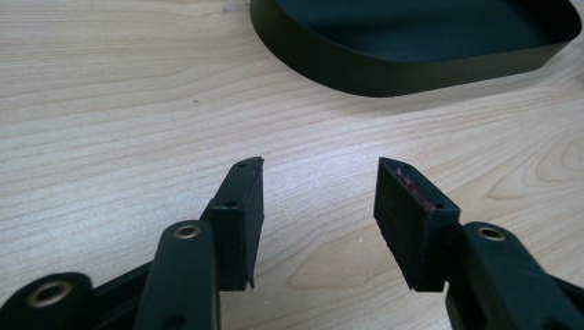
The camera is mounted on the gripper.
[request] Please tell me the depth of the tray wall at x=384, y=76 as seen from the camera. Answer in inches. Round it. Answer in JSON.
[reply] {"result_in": 7}
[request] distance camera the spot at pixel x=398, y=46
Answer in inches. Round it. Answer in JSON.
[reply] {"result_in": 9}
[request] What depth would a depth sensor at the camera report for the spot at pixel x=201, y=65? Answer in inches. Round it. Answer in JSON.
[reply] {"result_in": 7}
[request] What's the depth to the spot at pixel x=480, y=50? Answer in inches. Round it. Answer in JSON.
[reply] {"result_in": 10}
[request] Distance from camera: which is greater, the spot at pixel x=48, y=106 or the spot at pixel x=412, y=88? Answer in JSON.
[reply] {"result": "spot at pixel x=412, y=88"}
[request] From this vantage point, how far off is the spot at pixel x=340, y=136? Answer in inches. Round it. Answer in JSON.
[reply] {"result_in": 7}
